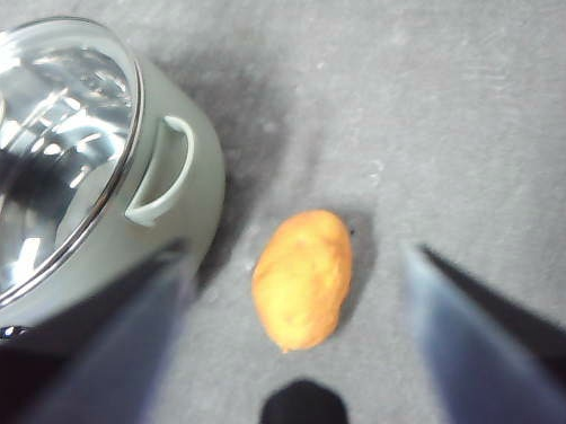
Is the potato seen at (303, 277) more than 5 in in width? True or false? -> False.
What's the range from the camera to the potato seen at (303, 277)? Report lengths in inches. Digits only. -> 12.8
